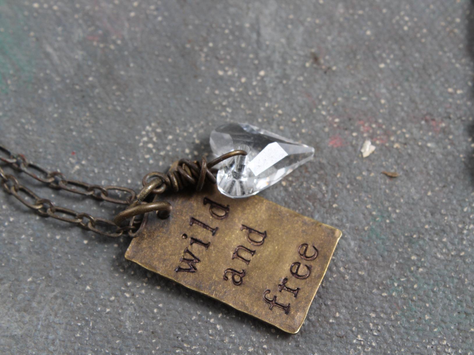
width of the clear crystal bead: 0.9 centimeters
width (the brass pendant tag located at (239, 254)): 1.4 centimeters
estimated depth of the brass pendant tag located at (239, 254): 8.1 centimeters
